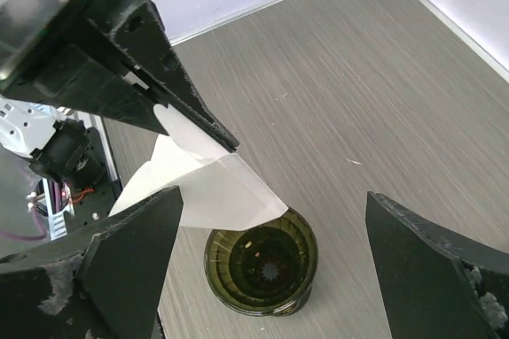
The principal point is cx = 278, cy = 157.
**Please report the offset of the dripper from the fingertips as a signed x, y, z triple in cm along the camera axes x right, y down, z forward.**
[-1.6, 9.6, 23.9]

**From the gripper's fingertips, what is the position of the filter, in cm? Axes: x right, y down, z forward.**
[-3.6, -0.1, 4.1]

